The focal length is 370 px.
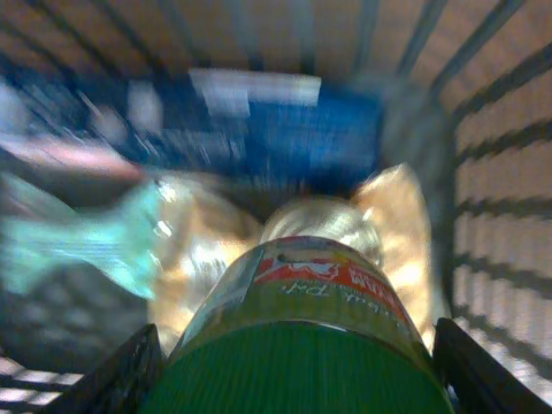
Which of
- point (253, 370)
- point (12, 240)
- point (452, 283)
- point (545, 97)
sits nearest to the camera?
point (253, 370)

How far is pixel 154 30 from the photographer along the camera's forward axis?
0.736 ft

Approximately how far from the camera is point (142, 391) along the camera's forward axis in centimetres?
6.8

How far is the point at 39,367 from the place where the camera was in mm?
303

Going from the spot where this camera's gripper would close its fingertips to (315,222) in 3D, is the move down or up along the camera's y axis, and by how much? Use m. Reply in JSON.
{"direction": "up", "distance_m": 0.025}

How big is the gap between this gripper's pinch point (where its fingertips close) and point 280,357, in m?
0.03

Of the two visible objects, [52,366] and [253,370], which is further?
[52,366]

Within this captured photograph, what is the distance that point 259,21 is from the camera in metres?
0.21

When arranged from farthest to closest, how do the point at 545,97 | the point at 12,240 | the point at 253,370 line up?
the point at 12,240 > the point at 545,97 > the point at 253,370

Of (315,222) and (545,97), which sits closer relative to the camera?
(545,97)

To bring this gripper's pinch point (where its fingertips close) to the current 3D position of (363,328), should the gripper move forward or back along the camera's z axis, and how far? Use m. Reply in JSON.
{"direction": "back", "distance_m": 0.026}

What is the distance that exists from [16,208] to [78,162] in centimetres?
8.0

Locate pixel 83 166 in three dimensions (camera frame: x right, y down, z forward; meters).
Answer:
(-0.136, -0.029, 0.272)

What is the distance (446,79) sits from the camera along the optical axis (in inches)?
8.99

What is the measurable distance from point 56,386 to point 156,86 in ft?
0.78

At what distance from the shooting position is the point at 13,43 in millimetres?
238

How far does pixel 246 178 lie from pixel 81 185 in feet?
0.48

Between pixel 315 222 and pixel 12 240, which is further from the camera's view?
pixel 12 240

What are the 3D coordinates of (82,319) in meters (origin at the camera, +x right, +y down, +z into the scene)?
(-0.155, 0.090, 0.307)

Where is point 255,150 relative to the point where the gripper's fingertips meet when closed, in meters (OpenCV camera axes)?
(-0.017, -0.067, 0.119)

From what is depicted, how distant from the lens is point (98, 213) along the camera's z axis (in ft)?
0.97

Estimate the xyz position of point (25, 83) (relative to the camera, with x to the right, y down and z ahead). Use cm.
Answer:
(-15.2, -7.5, 23.5)

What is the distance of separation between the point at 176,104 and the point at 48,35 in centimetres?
9.2

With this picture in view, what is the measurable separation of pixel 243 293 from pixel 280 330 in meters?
0.02

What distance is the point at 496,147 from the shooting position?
20.0cm

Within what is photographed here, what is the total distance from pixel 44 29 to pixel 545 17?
26.3 centimetres

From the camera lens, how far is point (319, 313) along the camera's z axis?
7.1 cm
